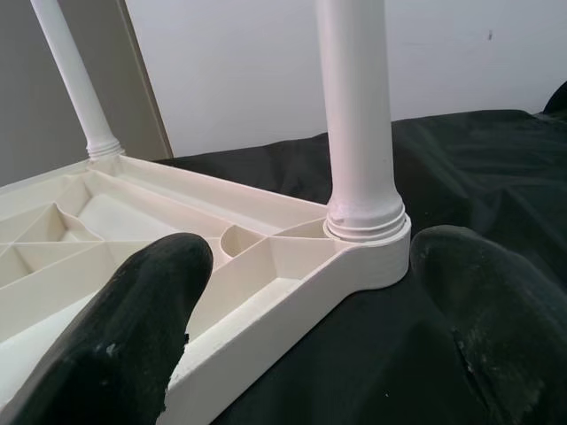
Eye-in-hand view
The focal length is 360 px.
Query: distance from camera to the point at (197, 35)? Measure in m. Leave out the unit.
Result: 0.548
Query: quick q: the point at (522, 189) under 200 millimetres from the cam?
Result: No
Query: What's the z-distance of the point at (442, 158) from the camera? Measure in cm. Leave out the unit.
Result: 36.4
